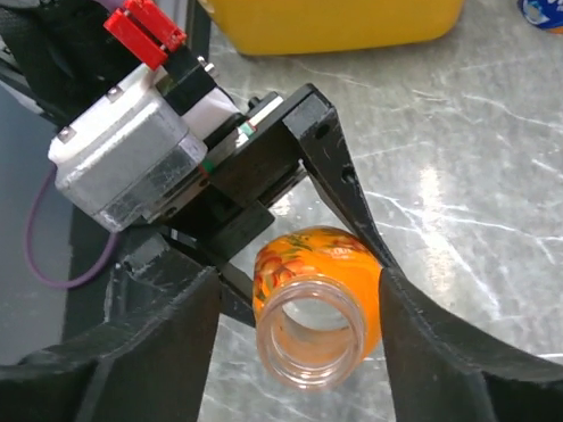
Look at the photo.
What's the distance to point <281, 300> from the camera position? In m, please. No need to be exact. 0.18
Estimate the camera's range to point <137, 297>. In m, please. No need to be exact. 0.50
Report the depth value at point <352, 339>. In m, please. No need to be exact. 0.18
